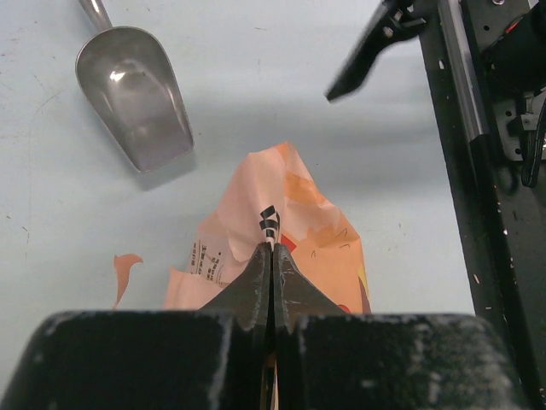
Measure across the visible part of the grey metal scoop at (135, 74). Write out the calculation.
Actual size ~ 7.9 cm
Edges: (88, 99), (167, 58)
Size in pixels = sqrt((167 - 88)**2 + (99 - 58)**2) = 89 px
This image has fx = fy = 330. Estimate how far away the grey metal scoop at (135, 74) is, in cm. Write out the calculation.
Distance from the camera = focal length * actual size / size in pixels = 330 * 7.9 / 89 = 29.3 cm
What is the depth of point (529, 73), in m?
0.31
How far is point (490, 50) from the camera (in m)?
0.34
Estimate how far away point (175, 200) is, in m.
0.31
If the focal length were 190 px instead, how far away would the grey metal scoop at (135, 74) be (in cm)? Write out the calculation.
Distance from the camera = focal length * actual size / size in pixels = 190 * 7.9 / 89 = 16.9 cm
